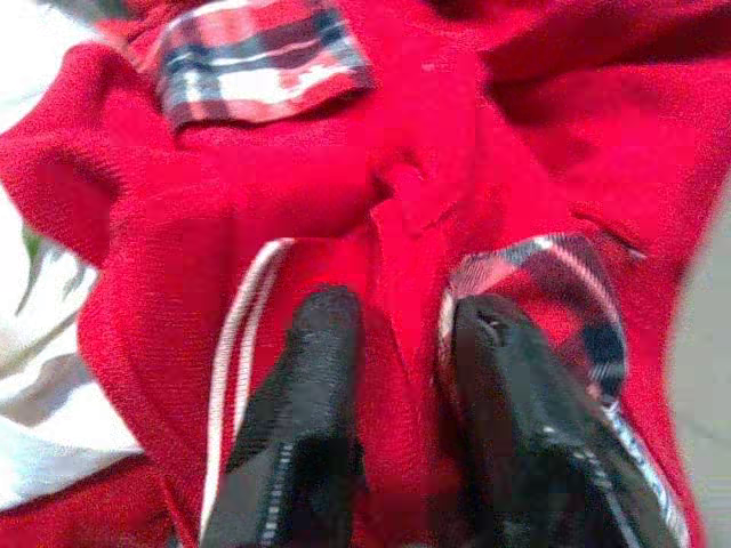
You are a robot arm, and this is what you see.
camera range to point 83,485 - 11.2 cm
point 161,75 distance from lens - 16.0 cm
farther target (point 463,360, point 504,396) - Point 463,360
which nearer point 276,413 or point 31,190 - Point 276,413
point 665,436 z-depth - 10.6 cm
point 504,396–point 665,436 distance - 6.6 cm
